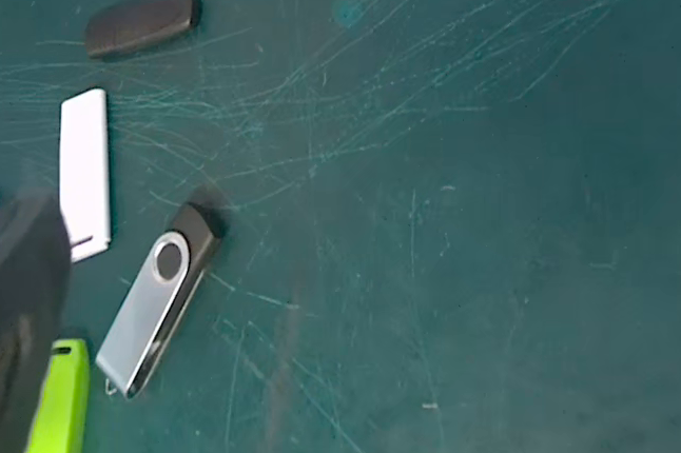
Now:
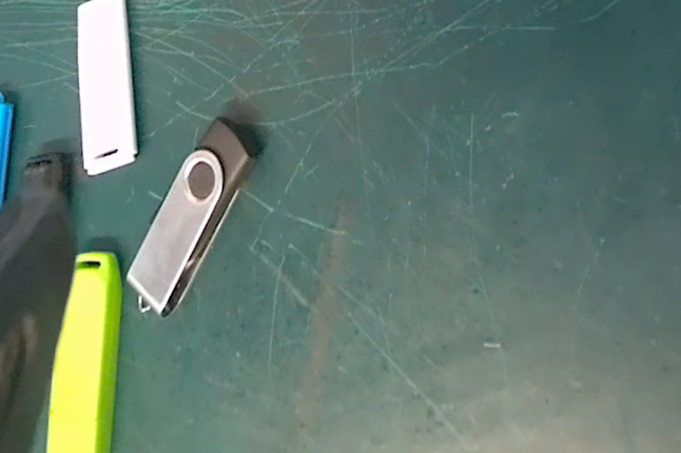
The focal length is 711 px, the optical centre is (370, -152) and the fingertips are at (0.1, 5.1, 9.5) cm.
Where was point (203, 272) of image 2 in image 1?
[167, 354]
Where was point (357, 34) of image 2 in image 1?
[314, 120]
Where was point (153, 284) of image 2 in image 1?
[120, 366]
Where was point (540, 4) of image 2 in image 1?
[472, 87]
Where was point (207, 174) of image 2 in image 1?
[174, 255]
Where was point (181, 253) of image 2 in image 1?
[147, 334]
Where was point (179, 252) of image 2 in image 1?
[145, 333]
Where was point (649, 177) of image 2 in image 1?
[566, 239]
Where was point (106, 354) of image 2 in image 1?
[73, 441]
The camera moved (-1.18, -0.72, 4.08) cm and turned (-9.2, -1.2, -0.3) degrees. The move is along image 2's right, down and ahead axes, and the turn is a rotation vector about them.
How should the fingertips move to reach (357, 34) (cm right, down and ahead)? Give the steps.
Match in image 1: (314, 120)
Lens distortion: small, but non-square pixels can throw off triangulation
Depth by eye ~ 24.2 cm
Right of the camera ~ -0.4 cm
Down from the camera ~ 5.9 cm
Offset = (right, down, depth) - fingertips = (-0.4, 5.9, 24.2) - (0.1, 5.1, 9.5) = (-0.5, 0.8, 14.7) cm
Between the fingers? no
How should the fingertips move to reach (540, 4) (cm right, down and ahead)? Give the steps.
Match in image 1: (472, 87)
Lens distortion: small
Corrected for the turn = (472, 87) rotated by (9.2, 1.2, 0.3) degrees = (482, -33)
Parallax in x = 482 - 540 = -58 px
Pixels from centre = 482 - 370 = 112 px
Depth = (focal length * move right - pixels from centre * move ahead) / parallax = (711 * (-1.18) - 112 * 4.08) / (-58) = (-838.98 - 456.96) / (-58) = -1295.94 / (-58) = 22.3 cm
Right of the camera ~ 5.4 cm
Down from the camera ~ 4.6 cm
Offset = (right, down, depth) - fingertips = (5.4, 4.6, 22.3) - (0.1, 5.1, 9.5) = (5.3, -0.5, 12.8) cm
Between the fingers? no
